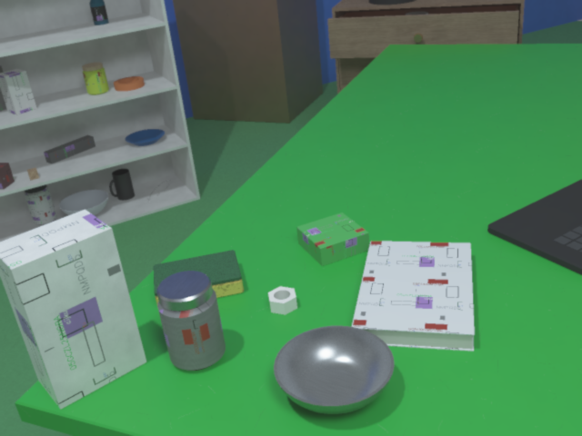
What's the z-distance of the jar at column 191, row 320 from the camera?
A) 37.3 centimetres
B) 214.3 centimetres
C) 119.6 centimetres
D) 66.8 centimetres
D
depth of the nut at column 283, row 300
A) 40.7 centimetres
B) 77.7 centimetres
B
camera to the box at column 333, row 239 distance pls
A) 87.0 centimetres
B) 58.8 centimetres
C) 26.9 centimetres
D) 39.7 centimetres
A
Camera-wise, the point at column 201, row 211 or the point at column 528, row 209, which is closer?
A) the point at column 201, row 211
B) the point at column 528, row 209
B
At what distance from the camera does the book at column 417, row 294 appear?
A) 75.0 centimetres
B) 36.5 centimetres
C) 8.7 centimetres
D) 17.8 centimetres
A
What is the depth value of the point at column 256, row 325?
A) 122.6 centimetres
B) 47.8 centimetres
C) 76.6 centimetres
C
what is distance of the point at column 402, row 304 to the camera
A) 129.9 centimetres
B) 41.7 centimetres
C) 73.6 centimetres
C
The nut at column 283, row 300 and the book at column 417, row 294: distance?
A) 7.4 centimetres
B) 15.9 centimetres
B
